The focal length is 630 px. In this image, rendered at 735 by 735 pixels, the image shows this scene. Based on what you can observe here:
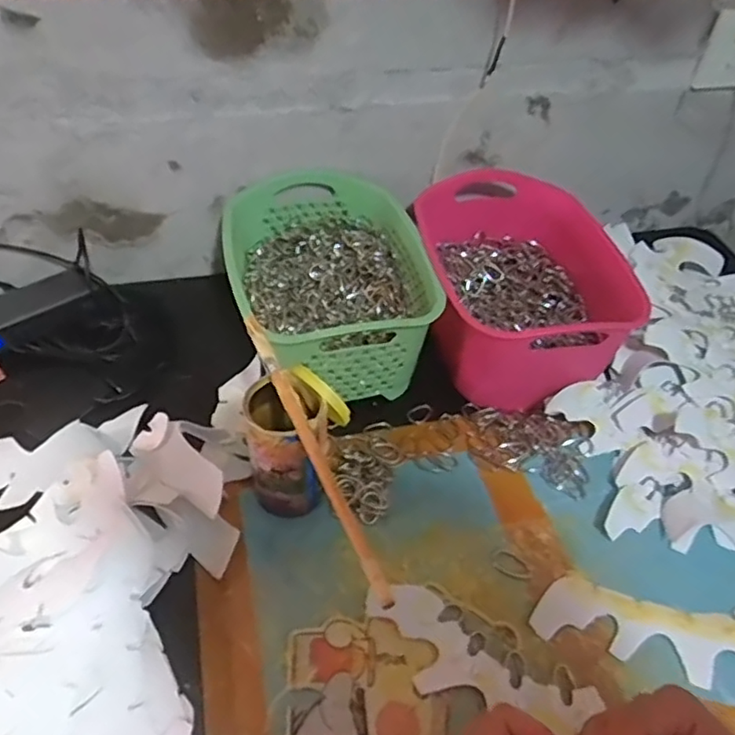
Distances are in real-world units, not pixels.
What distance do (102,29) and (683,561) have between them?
27.80 inches

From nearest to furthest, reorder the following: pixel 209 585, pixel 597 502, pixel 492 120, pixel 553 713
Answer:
pixel 553 713 → pixel 209 585 → pixel 597 502 → pixel 492 120

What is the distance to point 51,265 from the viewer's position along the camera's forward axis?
2.402 ft

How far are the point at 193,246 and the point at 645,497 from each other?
568 millimetres

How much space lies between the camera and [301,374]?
1.632 ft

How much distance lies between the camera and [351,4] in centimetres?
61.0

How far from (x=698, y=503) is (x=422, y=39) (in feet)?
1.75

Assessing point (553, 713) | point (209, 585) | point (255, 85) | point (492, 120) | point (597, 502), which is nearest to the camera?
point (553, 713)

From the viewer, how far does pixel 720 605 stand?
0.52 metres

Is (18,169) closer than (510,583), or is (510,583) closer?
(510,583)

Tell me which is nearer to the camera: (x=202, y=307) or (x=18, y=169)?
(x=18, y=169)

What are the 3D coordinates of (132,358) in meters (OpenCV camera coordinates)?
(-0.246, -0.009, 0.656)

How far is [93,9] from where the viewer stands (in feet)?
1.84

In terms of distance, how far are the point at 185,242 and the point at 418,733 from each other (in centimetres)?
57.3

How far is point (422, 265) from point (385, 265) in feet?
0.29

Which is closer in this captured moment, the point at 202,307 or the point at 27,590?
the point at 27,590

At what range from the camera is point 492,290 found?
753 mm

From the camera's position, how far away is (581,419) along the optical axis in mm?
636

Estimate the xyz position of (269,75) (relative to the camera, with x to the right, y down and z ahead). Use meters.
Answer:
(-0.100, -0.300, 0.645)

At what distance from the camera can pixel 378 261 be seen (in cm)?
72.6

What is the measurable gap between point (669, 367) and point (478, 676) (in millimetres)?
382

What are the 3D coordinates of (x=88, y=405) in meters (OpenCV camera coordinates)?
(-0.280, 0.038, 0.630)

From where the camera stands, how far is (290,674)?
1.515 ft
